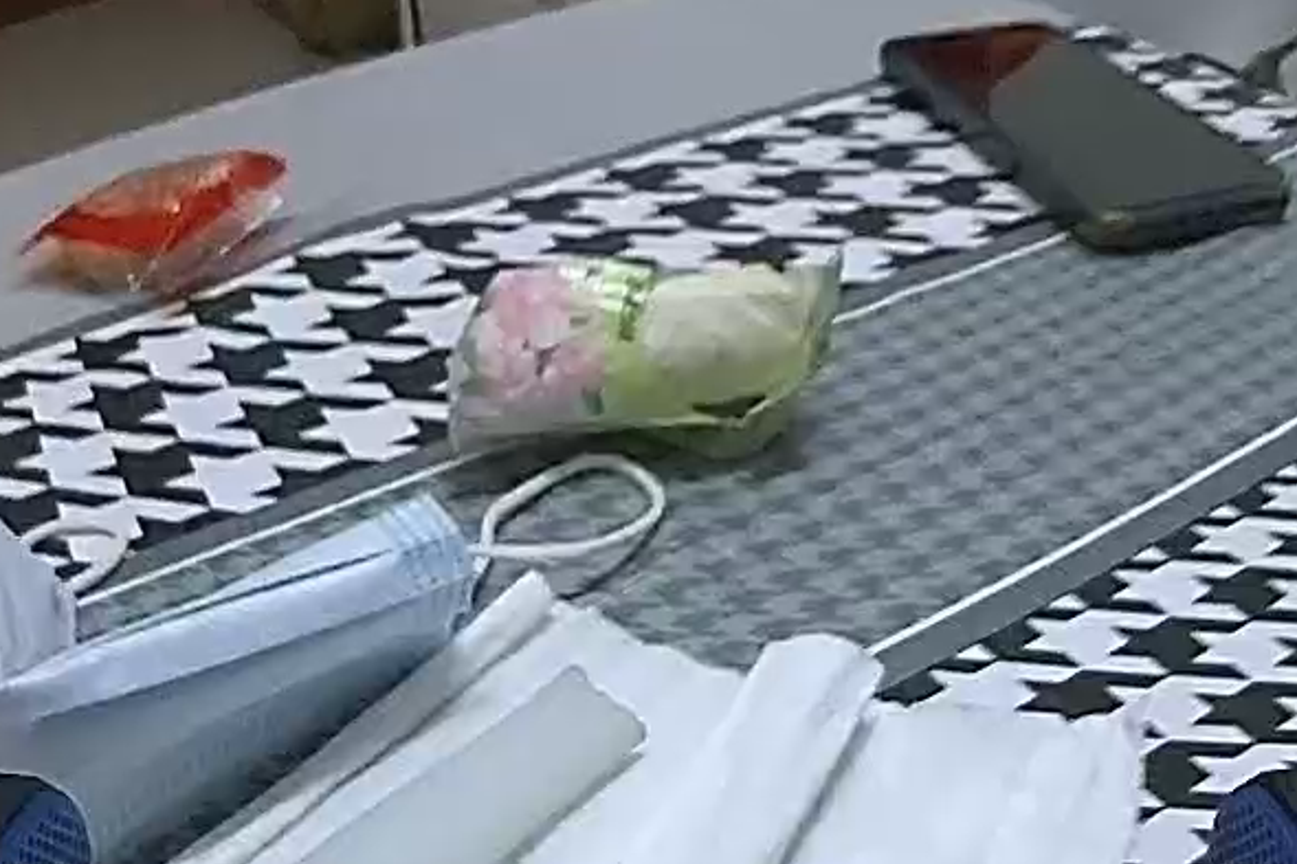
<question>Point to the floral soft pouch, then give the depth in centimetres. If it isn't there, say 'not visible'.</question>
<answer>[638, 355], 29 centimeters</answer>
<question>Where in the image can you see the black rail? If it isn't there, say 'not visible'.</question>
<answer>not visible</answer>
